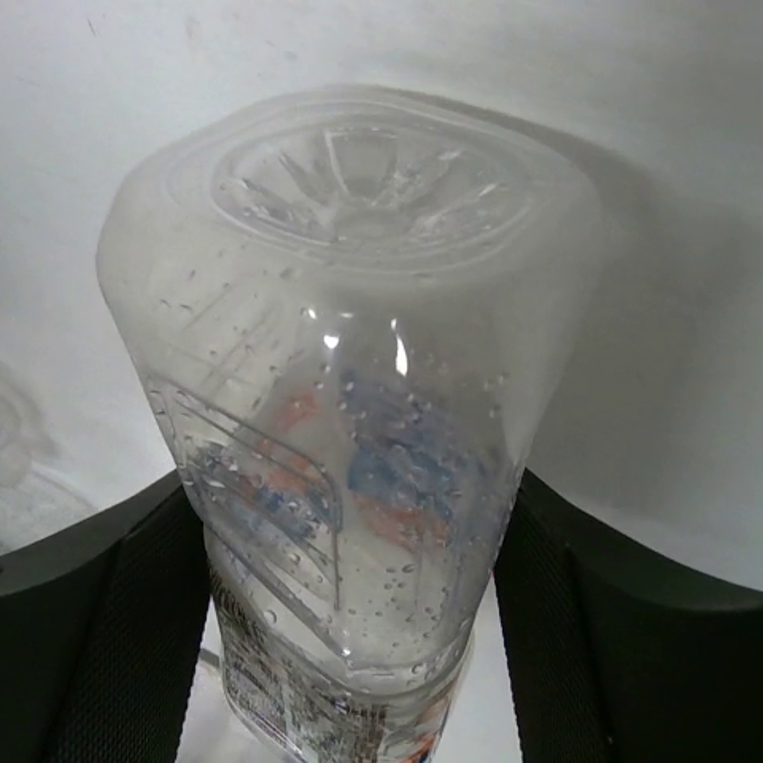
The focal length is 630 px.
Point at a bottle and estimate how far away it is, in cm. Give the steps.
Location: (387, 218)
Edge pixels: (221, 626), (405, 96)
Apparent size = √((405 − 221)² + (626 − 96)²) = 561 px
True size ≈ 11.0 cm
Distance from the camera = focal length × true size ÷ apparent size = 630 × 11.0 ÷ 561 = 12.4 cm
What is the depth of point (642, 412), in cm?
14.2
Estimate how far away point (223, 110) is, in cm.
13.9
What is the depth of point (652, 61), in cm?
10.0
